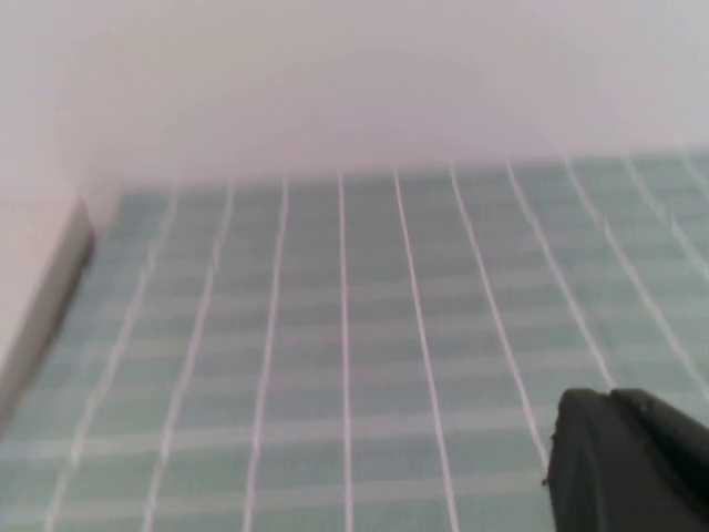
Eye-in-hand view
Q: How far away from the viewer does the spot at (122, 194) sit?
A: Approx. 599 millimetres.
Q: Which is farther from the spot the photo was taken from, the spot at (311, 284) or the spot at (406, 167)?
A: The spot at (406, 167).
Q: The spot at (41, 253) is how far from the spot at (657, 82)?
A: Approx. 507 millimetres.
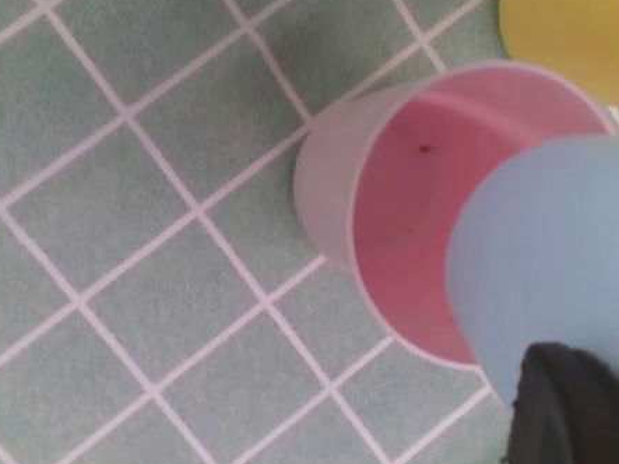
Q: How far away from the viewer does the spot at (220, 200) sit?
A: Approx. 266 millimetres.
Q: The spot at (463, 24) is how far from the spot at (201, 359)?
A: Approx. 138 millimetres.
